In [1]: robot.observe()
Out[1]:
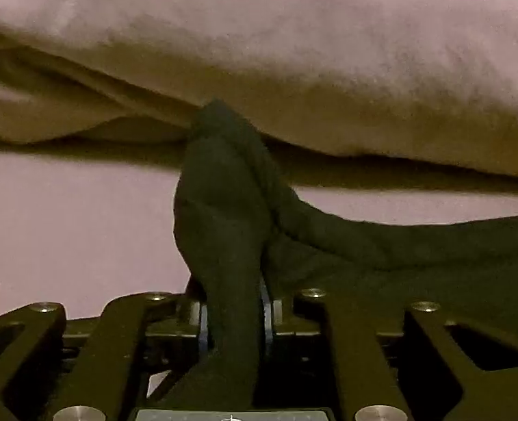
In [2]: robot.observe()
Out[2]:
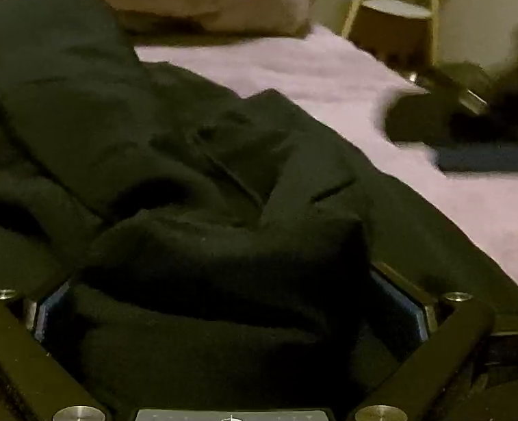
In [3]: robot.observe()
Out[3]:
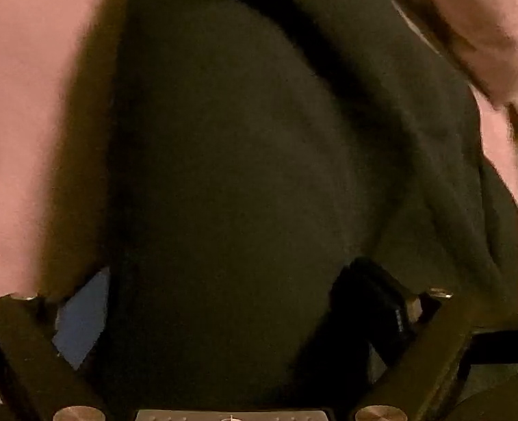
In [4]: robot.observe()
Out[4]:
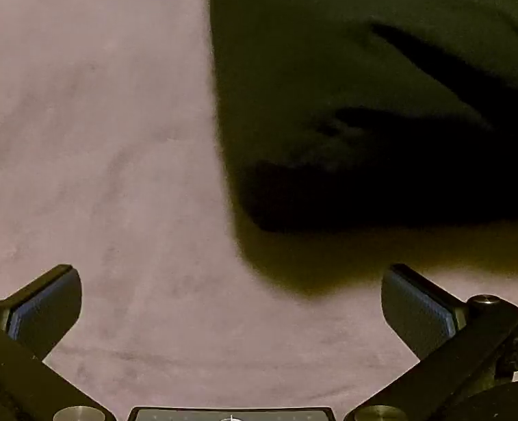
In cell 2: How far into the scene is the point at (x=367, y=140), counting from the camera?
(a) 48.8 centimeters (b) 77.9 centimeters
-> (a)
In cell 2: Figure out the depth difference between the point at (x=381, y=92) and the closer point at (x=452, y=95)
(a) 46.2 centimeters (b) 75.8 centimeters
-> (a)
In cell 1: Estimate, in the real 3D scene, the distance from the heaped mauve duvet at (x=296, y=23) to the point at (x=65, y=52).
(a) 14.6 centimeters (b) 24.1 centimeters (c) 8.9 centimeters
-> (a)
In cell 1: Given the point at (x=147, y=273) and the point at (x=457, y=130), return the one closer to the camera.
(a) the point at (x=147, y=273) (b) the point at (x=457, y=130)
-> (a)
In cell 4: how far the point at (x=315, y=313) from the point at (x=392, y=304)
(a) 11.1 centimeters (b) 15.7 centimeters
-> (a)
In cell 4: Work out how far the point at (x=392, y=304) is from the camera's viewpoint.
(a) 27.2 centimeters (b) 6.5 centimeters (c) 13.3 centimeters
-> (c)
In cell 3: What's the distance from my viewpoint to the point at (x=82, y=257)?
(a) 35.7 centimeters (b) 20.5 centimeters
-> (b)
